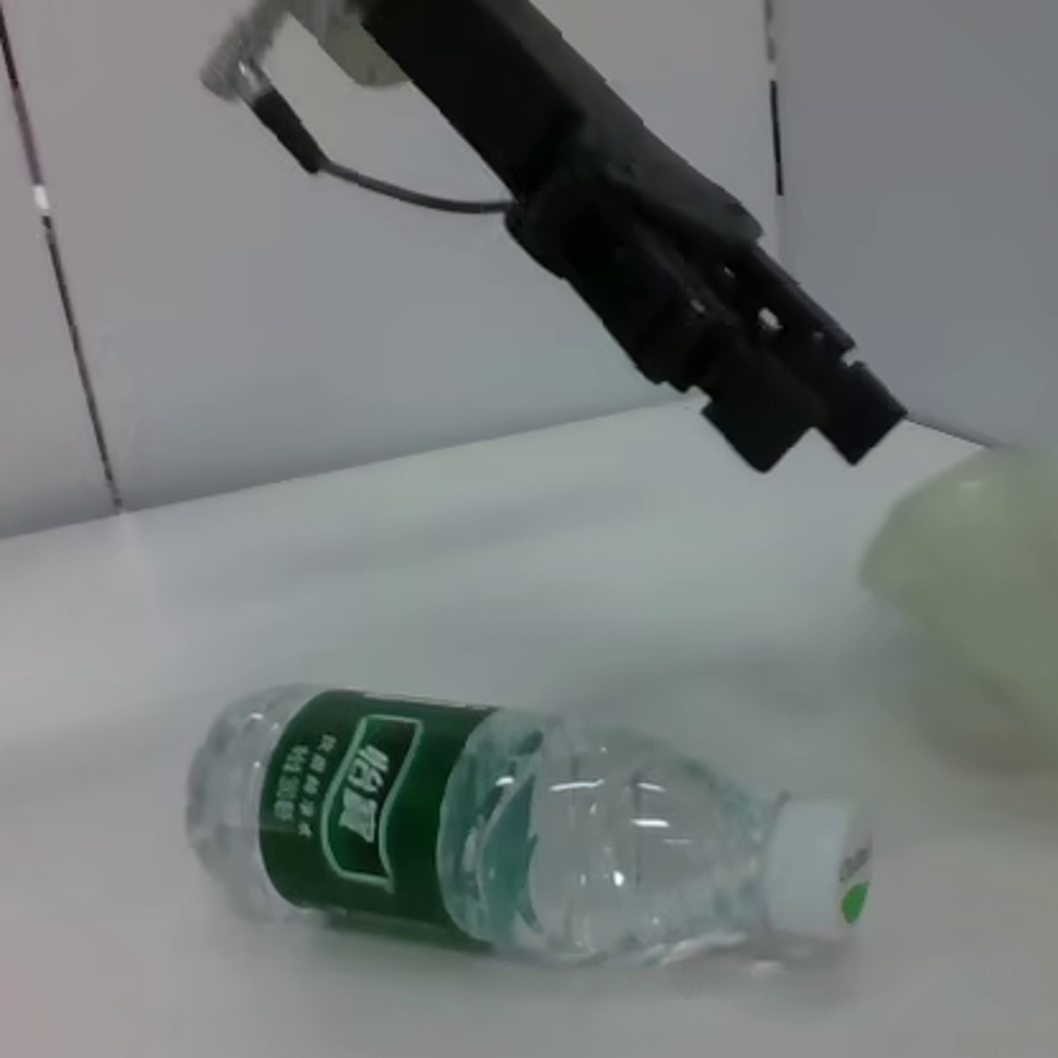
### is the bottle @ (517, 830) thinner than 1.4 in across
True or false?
false

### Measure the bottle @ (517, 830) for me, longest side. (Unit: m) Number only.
0.180

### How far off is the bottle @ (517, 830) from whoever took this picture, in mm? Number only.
368

